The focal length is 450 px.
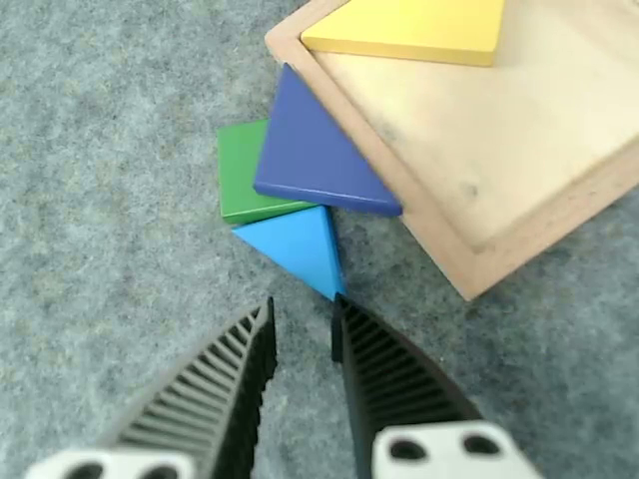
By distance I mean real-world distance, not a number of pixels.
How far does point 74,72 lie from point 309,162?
0.128 m

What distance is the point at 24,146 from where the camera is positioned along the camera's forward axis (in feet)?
0.629

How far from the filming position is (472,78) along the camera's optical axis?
0.144m

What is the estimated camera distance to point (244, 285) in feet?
0.487

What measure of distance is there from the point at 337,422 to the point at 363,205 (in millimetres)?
64

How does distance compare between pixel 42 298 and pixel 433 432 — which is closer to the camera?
pixel 433 432

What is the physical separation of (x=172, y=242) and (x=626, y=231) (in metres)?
0.141

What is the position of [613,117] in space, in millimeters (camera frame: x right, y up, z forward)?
(89, 35, 133)

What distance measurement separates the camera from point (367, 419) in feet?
0.260

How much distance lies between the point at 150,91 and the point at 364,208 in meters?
0.107

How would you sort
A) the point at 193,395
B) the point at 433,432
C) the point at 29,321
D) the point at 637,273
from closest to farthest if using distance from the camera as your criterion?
the point at 433,432 < the point at 193,395 < the point at 637,273 < the point at 29,321

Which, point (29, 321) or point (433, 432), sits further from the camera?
point (29, 321)

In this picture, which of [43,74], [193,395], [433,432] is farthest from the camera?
[43,74]

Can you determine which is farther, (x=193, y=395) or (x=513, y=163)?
(x=513, y=163)

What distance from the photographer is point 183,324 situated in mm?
150

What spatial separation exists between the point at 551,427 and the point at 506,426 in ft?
0.038

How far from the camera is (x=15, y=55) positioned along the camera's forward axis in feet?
0.691

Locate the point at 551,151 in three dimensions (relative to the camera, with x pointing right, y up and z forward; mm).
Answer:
(72, 25, 134)

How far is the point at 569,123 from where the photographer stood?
0.135m

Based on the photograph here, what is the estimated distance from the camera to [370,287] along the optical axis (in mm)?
138

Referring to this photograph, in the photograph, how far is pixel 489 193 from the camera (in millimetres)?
133

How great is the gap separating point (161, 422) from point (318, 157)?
85 millimetres

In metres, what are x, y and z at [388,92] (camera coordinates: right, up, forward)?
(0.026, 0.047, 0.148)
